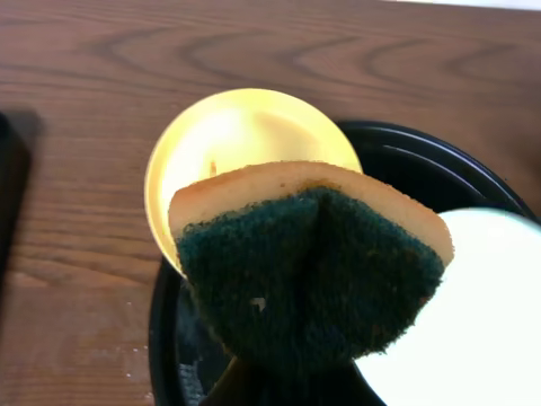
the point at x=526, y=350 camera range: 219 millimetres
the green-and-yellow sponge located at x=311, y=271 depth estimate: 70 millimetres
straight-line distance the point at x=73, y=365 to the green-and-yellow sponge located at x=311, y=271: 293 millimetres
